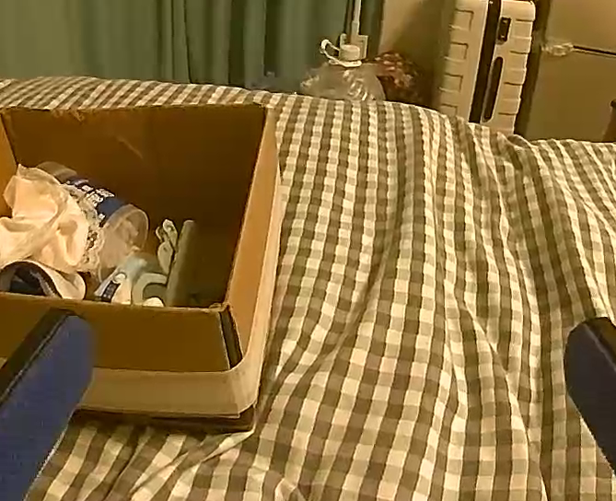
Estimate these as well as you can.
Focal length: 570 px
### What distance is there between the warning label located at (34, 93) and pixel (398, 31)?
not found

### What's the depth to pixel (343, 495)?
roughly 11.1 in

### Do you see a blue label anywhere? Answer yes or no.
yes

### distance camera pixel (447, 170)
roughly 20.7 in

